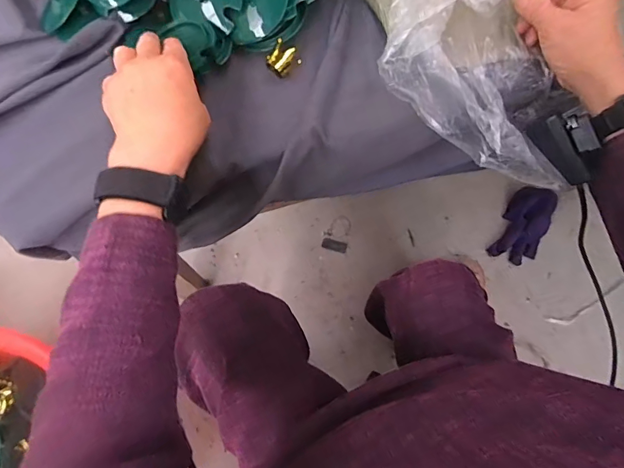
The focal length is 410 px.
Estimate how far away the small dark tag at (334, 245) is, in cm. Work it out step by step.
Endpoints: (322, 241), (346, 249)
Physical span ≈ 5.5 cm
Apparent span = sqrt((346 - 322)^2 + (249 - 241)^2) = 25 px
Depth = focal length * physical span / apparent span = 410 * 5.5 / 25 = 90.2 cm
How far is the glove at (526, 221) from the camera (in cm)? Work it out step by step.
Endpoints: (547, 189), (512, 264)
Physical span ≈ 17.3 cm
Apparent span = sqrt((547 - 512)^2 + (264 - 189)^2) = 83 px
Depth = focal length * physical span / apparent span = 410 * 17.3 / 83 = 85.5 cm
